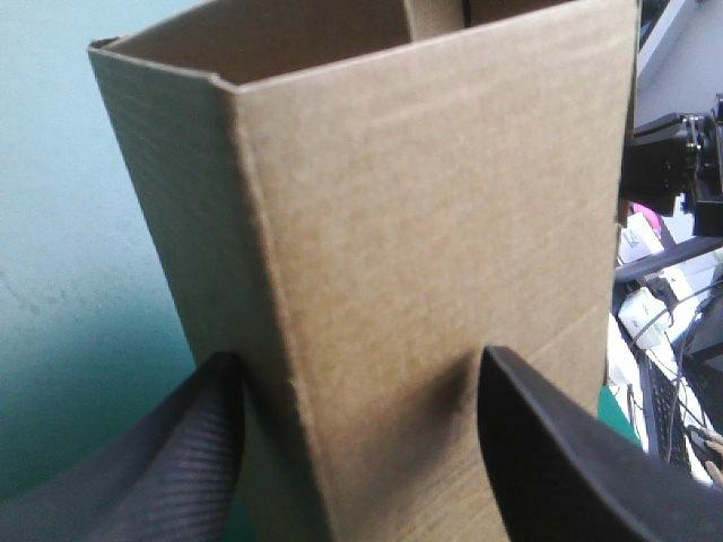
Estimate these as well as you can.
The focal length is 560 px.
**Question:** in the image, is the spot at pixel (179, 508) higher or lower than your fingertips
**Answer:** lower

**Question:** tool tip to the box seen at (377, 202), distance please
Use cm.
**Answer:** 4.6

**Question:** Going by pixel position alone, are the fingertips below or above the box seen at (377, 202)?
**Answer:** below

